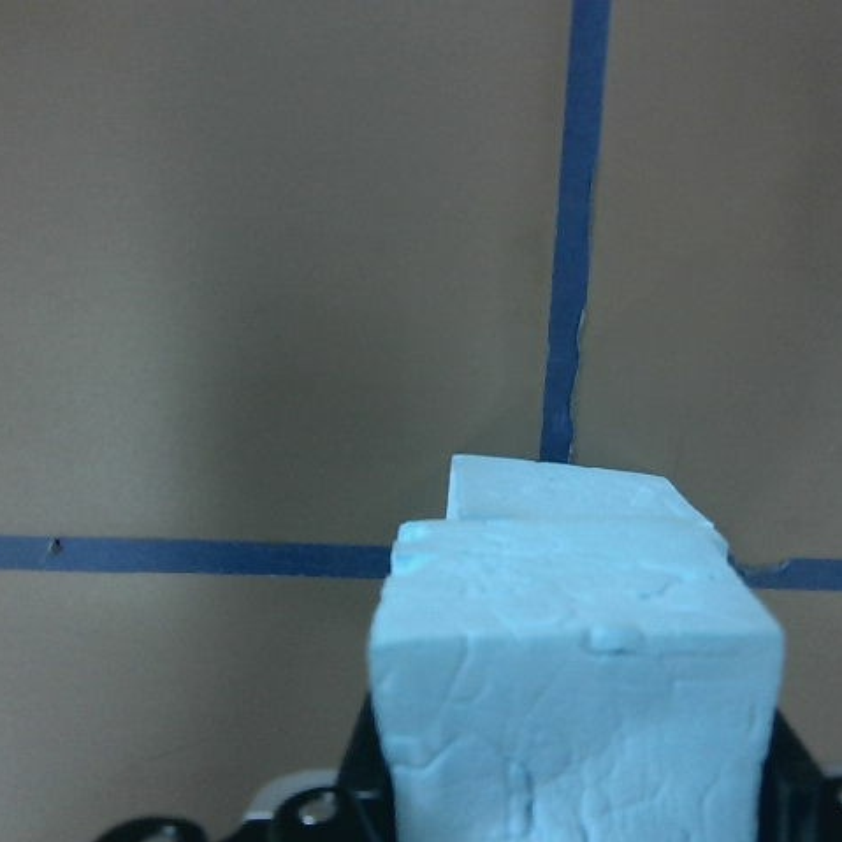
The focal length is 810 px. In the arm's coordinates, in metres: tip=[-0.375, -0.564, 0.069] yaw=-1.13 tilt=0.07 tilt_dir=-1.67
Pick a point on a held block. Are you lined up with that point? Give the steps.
Held block: pixel (575, 688)
Where the gripper would land: (563, 717)
Gap right in the image ~ -0.003 m
Gap up in the image ~ 0.022 m
Image right, in the arm's axes = (cos(yaw), sin(yaw)) = (cos(-1.13), sin(-1.13)) = (0.427, -0.904)
Image up, in the arm's axes = (-sin(yaw), cos(yaw)) = (0.904, 0.427)
Move = gap right * image right + gap up * image up = -0.003 * (0.427, -0.904) + 0.022 * (0.904, 0.427) = (0.019, 0.012) m
Target = tip + move = (-0.375, -0.564) + (0.019, 0.012) = (-0.356, -0.552) m
Distance to move = sqrt(0.019**2 + 0.012**2) = 0.022 m
Lined up (within 0.02 m)? 0.022 >= 0.02, so no
